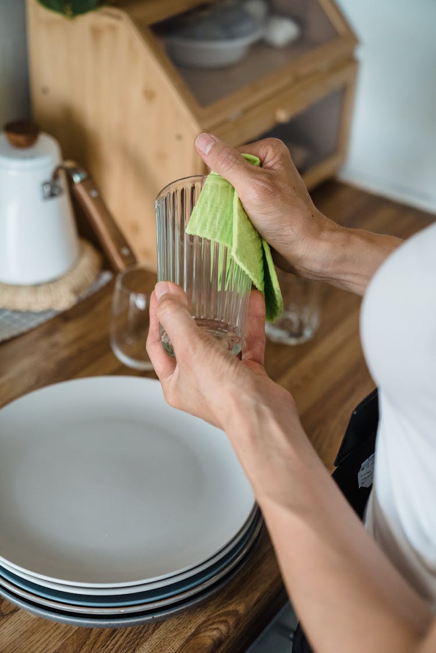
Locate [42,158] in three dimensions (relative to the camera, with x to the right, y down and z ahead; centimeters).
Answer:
(-24, -23, 98)

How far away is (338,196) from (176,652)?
3.32 feet

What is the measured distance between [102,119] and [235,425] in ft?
2.33

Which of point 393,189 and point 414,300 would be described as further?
point 393,189

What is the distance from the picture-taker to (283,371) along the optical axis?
38.8 inches

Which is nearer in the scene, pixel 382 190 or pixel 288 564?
pixel 288 564

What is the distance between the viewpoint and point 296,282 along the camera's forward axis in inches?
39.9

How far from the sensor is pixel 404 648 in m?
0.43

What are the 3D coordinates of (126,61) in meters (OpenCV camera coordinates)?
(-0.13, -0.38, 1.03)

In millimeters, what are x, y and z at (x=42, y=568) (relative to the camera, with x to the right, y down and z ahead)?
(-156, 215, 642)

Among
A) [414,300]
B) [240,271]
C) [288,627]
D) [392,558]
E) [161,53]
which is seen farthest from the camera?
[161,53]

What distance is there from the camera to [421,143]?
1.44 metres

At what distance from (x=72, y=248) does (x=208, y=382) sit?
0.58 metres

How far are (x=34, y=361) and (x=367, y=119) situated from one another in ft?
2.94

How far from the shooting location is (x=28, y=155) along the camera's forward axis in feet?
3.24

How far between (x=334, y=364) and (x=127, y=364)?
0.94 ft

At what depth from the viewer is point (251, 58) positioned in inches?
48.1

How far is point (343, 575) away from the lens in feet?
1.49

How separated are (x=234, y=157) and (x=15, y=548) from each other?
1.34 feet

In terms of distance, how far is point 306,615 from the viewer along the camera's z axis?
1.49 ft

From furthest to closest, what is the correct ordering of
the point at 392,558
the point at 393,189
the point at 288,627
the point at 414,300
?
the point at 393,189
the point at 288,627
the point at 392,558
the point at 414,300

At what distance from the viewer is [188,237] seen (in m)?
0.71

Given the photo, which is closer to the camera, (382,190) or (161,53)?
(161,53)
